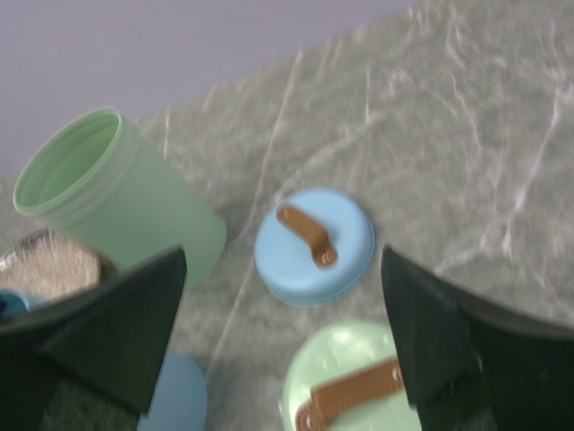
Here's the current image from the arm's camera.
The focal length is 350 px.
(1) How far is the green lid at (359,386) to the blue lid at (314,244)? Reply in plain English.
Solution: Going straight from the green lid at (359,386) to the blue lid at (314,244) covers 10.8 centimeters.
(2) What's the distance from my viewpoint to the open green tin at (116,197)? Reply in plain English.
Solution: Seen from the camera, the open green tin at (116,197) lies at a depth of 26.6 centimeters.
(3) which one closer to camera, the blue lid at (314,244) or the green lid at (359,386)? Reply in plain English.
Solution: Comparing the blue lid at (314,244) and the green lid at (359,386), the smaller distance from the camera belongs to the green lid.
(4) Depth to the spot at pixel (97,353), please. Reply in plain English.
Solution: The estimated depth of the spot at pixel (97,353) from the camera is 8.4 centimeters.
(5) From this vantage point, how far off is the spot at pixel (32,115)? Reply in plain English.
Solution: From where the picture was taken, the spot at pixel (32,115) is about 61.3 centimeters away.
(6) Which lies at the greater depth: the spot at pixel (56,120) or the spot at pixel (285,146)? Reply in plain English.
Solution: Given the spot at pixel (56,120) and the spot at pixel (285,146), the farther one from the lens is the spot at pixel (56,120).
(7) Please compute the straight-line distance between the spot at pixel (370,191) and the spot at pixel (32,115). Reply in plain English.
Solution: The estimated distance from the spot at pixel (32,115) to the spot at pixel (370,191) is 61.9 centimeters.
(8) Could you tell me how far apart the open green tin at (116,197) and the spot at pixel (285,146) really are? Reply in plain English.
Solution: The open green tin at (116,197) and the spot at pixel (285,146) are 21.2 centimeters apart.
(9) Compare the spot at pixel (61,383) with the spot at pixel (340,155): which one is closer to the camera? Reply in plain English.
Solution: Comparing the spot at pixel (61,383) with the spot at pixel (340,155), the nearer to the camera is the spot at pixel (61,383).
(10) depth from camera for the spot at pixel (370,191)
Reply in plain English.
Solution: The range from the camera to the spot at pixel (370,191) is 33.8 centimeters.
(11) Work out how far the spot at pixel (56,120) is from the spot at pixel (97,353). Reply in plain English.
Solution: The distance from the spot at pixel (56,120) to the spot at pixel (97,353) is 68.8 centimeters.
